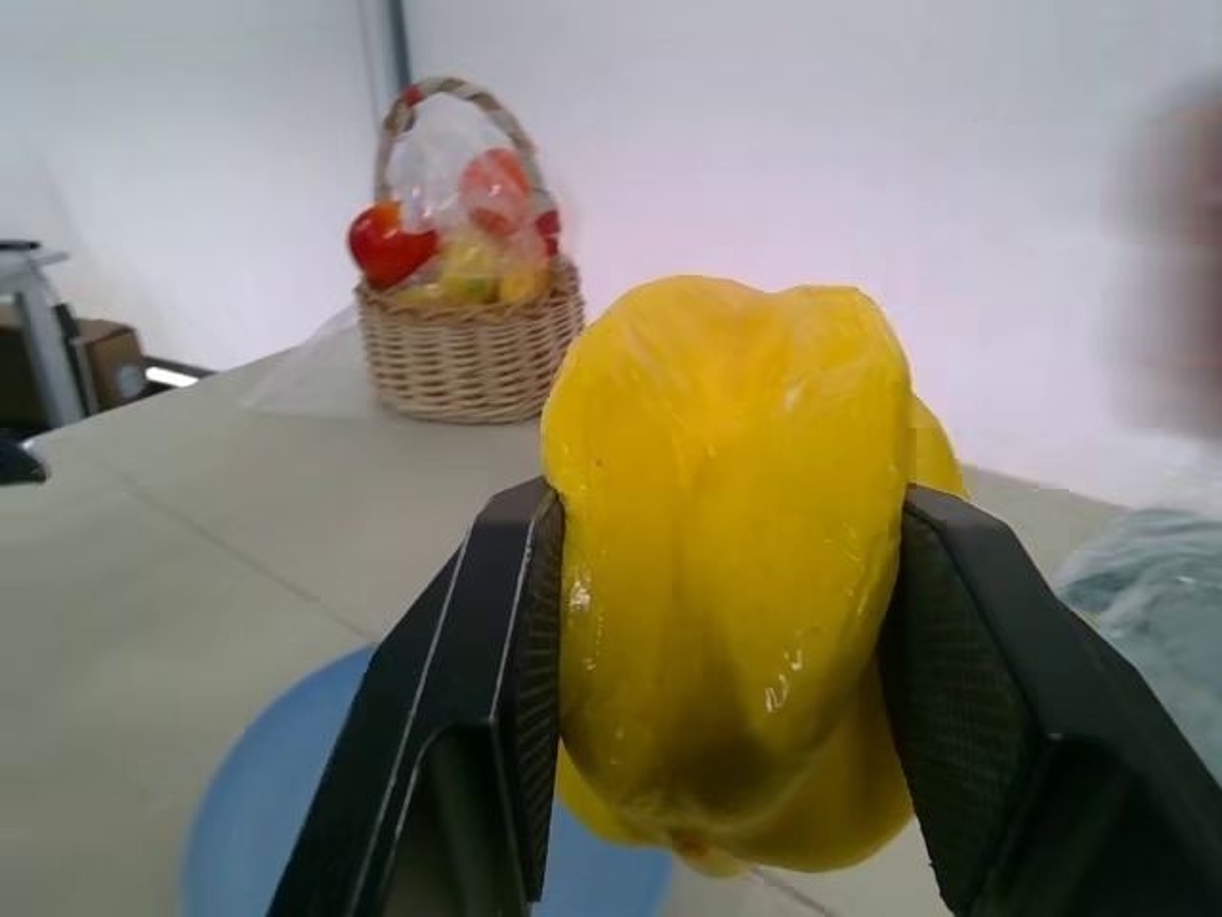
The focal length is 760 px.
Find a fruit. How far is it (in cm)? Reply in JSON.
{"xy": [736, 562], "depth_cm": 7.5}
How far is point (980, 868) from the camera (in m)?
0.06
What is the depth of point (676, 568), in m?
0.08
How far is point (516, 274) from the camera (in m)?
0.63
